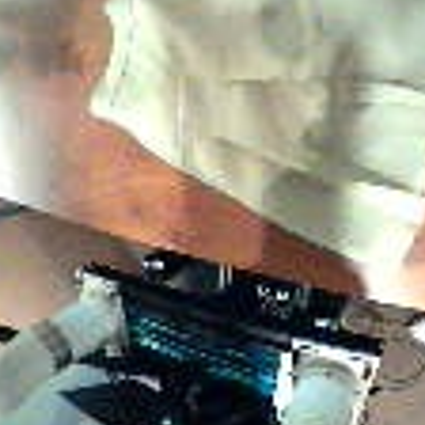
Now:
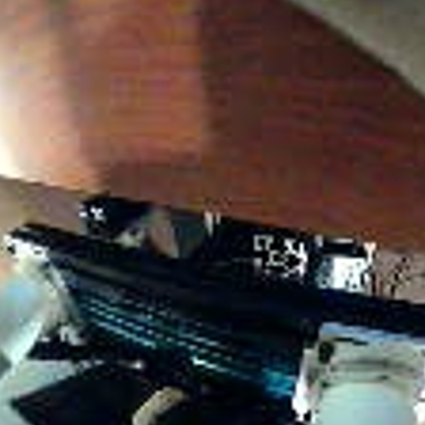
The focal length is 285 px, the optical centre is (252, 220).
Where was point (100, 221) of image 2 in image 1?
[157, 270]
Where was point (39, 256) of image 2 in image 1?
[109, 288]
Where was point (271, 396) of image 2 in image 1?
[260, 394]
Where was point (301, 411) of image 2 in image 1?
[279, 405]
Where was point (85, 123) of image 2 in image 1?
[189, 223]
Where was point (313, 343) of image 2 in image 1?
[287, 352]
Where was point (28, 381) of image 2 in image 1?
[77, 380]
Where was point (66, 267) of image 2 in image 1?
[129, 297]
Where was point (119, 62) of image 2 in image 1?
[213, 203]
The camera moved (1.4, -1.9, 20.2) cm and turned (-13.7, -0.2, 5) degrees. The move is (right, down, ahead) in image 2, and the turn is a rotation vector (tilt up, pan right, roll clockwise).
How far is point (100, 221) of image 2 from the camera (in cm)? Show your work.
Match in image 1: (157, 270)
Lens distortion: too large to triangulate
Depth ~ 32.8 cm
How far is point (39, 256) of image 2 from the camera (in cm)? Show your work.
Match in image 1: (109, 288)
Lens distortion: too large to triangulate
Depth ~ 33.1 cm
